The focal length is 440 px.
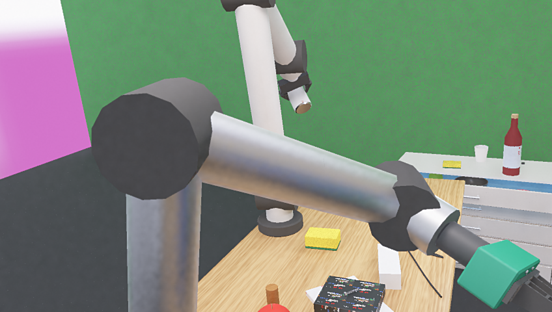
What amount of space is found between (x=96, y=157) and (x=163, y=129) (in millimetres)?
65

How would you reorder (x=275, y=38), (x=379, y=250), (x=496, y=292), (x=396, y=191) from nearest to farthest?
(x=496, y=292)
(x=396, y=191)
(x=379, y=250)
(x=275, y=38)

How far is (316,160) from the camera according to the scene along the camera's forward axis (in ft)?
1.565

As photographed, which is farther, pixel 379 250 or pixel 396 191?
pixel 379 250

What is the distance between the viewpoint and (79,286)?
2.562 metres

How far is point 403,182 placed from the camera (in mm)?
552

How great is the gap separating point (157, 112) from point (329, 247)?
90.2cm

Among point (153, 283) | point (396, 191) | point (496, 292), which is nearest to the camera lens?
point (153, 283)

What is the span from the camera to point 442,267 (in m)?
1.058

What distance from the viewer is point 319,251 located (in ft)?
3.868

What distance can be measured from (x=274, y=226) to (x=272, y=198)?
811mm

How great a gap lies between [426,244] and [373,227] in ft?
0.215

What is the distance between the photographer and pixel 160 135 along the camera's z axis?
1.177ft

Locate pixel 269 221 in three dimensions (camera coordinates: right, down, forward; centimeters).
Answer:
(-2.0, 19.4, 130.7)

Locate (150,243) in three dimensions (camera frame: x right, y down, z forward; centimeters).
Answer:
(-11.6, 8.1, 40.7)

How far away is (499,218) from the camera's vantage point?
2209 millimetres

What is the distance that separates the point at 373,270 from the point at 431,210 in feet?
1.864

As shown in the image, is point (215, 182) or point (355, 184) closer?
point (215, 182)

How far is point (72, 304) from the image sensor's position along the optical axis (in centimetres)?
239.0

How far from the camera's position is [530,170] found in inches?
87.26

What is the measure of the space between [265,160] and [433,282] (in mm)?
735

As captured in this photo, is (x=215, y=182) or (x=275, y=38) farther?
(x=275, y=38)

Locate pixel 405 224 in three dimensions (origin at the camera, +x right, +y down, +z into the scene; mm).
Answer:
(163, 87, 558)
